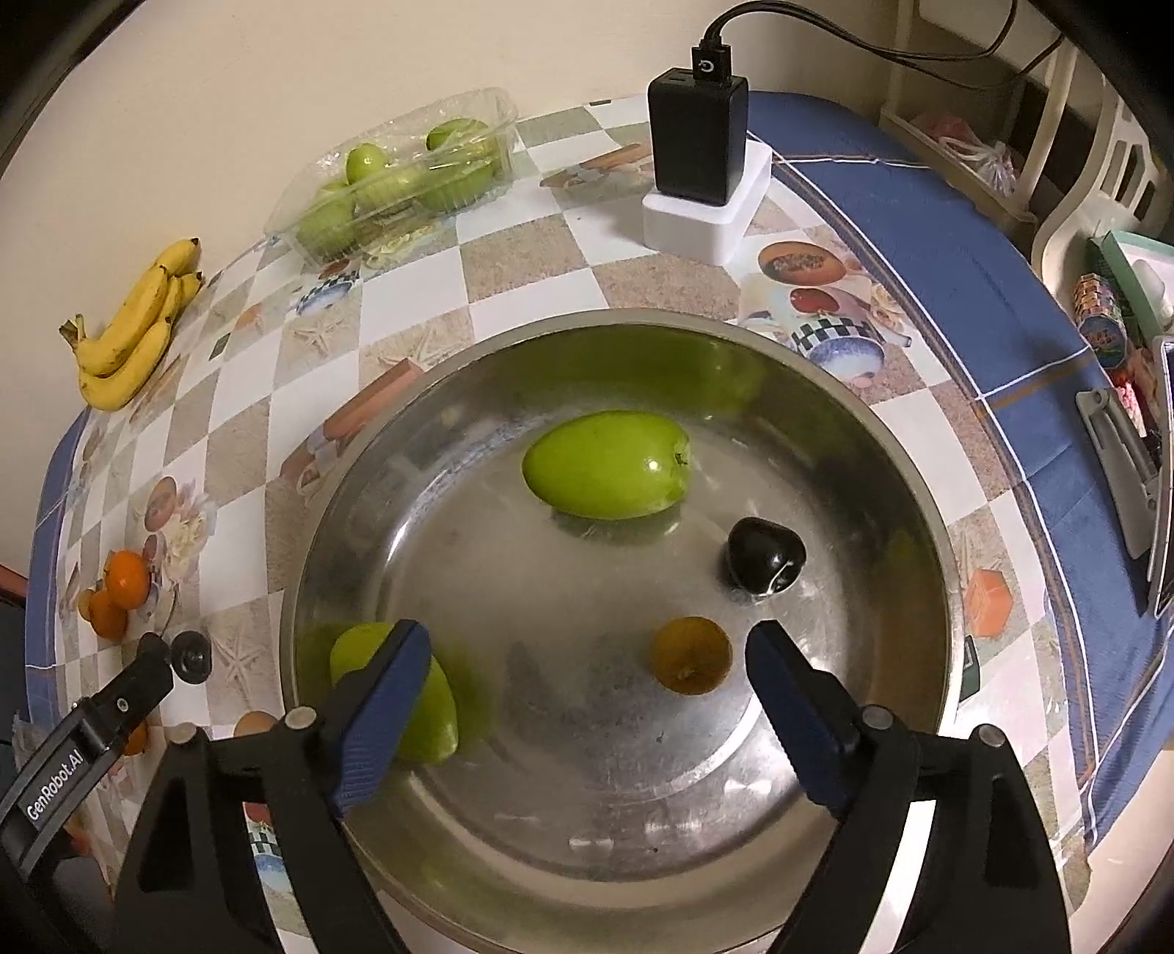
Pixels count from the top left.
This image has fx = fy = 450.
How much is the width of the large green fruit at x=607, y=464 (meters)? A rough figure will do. 0.04 m
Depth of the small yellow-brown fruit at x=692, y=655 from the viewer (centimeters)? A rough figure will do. 12 cm
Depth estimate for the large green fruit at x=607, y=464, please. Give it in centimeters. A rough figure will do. 14 cm
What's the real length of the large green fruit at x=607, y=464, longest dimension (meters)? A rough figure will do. 0.06 m
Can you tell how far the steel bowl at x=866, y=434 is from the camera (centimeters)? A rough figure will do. 13 cm
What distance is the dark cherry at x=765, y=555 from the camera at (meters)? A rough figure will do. 0.13 m
